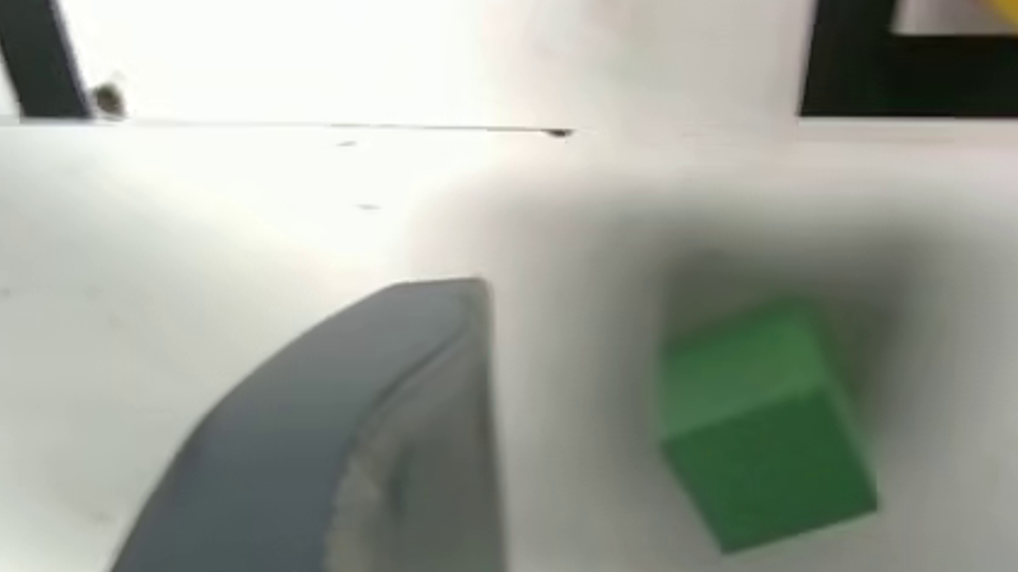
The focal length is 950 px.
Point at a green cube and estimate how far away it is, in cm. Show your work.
Pixel: (761, 441)
Endpoints: (722, 323), (793, 534)
Apparent size = √((793 − 722)² + (534 − 323)²) = 223 px
Actual size ≈ 5.5 cm
Depth = focal length × actual size / apparent size = 950 × 5.5 / 223 = 23.4 cm
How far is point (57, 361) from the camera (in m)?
0.284
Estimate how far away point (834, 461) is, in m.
0.213
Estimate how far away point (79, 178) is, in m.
0.247
